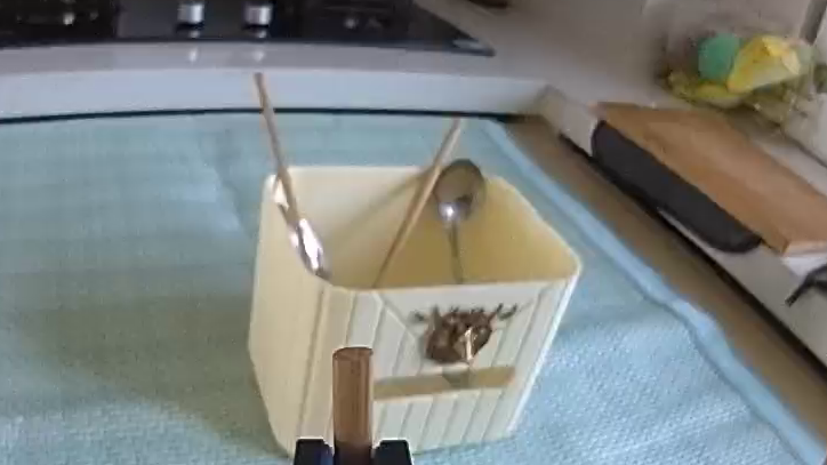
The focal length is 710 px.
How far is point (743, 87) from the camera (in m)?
0.887
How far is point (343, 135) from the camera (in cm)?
76.8
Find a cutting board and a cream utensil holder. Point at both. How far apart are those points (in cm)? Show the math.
Cutting board: pixel (690, 142), depth ≈ 74.5 cm
Cream utensil holder: pixel (455, 353), depth ≈ 36.3 cm
Offset across the image ≈ 40.0 cm
Depth offset = 74.5 − 36.3 = 38.2 cm
Straight-line distance = √(offset across the image² + depth offset²) = √(40.0² + 38.2²) = 55.3 cm
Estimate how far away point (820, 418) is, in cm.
49.8
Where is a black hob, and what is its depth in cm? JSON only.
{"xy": [137, 2], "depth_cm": 91.8}
